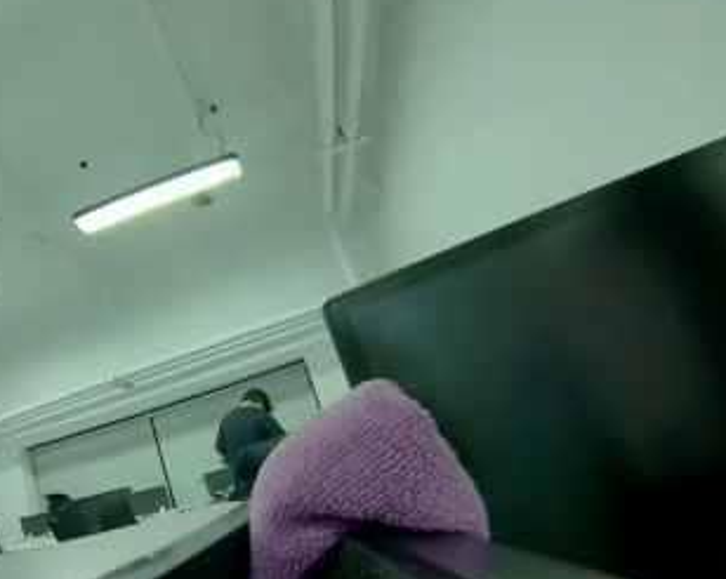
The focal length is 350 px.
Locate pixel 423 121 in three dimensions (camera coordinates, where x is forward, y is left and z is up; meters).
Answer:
(2.118, -0.384, 1.017)

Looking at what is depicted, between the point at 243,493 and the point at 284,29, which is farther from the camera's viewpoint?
the point at 284,29

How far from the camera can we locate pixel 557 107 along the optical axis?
3.939ft

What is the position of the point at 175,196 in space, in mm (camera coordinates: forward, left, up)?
(2140, 1222, 654)

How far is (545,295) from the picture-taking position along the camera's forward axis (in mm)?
109

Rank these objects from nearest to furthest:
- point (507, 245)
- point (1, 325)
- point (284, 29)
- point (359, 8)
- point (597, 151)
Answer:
point (507, 245), point (597, 151), point (359, 8), point (284, 29), point (1, 325)

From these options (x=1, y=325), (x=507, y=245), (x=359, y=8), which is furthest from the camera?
(x=1, y=325)

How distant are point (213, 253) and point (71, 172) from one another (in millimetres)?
1609

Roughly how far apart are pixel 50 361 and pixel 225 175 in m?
2.990

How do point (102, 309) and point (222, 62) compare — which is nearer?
point (222, 62)

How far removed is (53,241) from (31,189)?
648 millimetres

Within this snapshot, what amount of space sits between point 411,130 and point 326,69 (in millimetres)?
705

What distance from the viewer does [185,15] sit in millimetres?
1690

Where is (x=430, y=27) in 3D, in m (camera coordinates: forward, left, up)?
(1.646, -0.386, 1.328)

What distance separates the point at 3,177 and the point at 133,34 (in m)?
1.484

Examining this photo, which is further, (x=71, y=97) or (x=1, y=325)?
(x=1, y=325)

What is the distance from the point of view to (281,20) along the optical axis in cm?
201.4

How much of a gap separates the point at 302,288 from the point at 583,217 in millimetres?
3420

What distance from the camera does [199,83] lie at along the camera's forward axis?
84.30 inches

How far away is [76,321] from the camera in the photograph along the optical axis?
307.0 centimetres

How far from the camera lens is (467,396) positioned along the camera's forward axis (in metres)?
0.105

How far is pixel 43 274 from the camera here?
270.8cm

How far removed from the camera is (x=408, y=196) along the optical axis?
2.720 m
